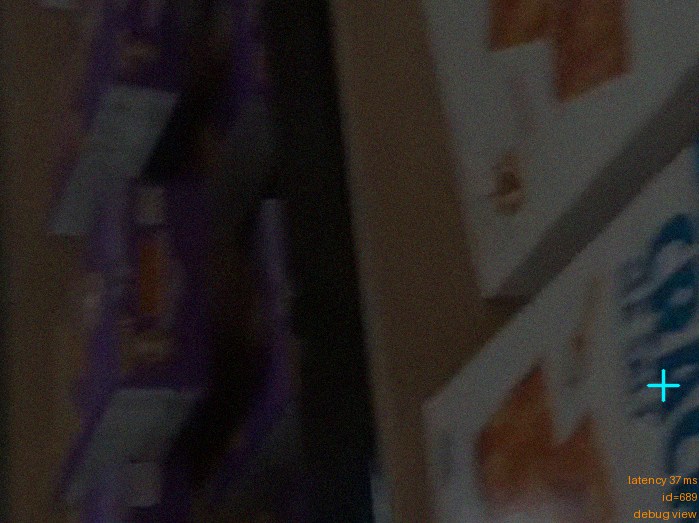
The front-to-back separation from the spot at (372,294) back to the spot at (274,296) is 521 mm.
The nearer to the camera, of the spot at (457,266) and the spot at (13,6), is the spot at (457,266).
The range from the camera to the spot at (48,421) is 1052 mm.
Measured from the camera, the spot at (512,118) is 401 mm away.
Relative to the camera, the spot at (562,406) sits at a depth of 319 mm.
